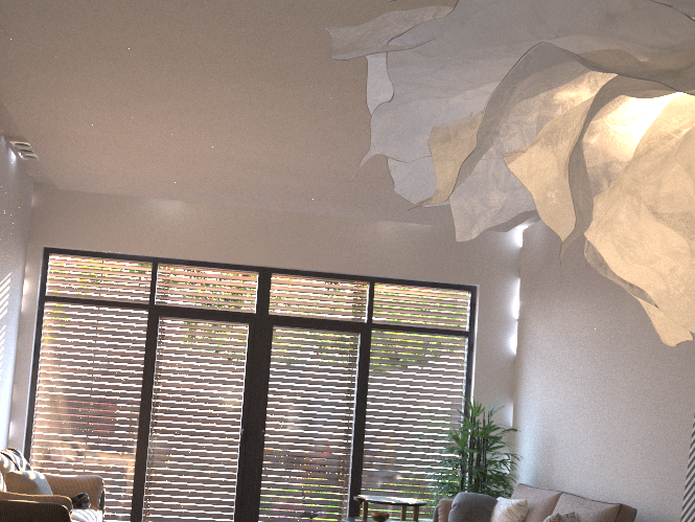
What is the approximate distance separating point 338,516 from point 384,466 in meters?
0.71

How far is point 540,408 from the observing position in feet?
29.5

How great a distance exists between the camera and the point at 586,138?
4.74ft

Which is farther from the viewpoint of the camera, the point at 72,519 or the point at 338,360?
the point at 338,360

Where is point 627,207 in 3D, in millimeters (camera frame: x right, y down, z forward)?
(346, -65, 1175)

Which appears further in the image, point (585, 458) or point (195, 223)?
point (195, 223)

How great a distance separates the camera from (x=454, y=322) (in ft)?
32.8

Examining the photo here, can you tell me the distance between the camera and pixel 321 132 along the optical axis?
683 centimetres

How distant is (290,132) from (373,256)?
3140 mm

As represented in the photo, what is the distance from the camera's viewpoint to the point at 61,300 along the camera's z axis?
9.33 m

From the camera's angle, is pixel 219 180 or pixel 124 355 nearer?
pixel 219 180

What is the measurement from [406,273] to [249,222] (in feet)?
5.68

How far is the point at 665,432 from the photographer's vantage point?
6586 millimetres

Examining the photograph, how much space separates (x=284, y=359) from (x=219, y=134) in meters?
3.30

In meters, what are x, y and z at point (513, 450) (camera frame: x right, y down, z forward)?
(1.74, 1.98, 9.62)

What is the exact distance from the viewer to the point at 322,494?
9.48m

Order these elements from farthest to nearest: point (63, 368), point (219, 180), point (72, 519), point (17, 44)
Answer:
point (63, 368)
point (219, 180)
point (72, 519)
point (17, 44)

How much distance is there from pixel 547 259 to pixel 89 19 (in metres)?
5.51

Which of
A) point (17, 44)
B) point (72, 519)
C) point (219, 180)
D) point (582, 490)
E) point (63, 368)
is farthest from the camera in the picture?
point (63, 368)

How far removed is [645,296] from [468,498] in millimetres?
6934

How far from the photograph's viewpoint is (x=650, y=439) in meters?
6.78

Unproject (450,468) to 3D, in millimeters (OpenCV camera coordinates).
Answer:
(1102, 2198, 9741)

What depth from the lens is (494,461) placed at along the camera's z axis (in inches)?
353
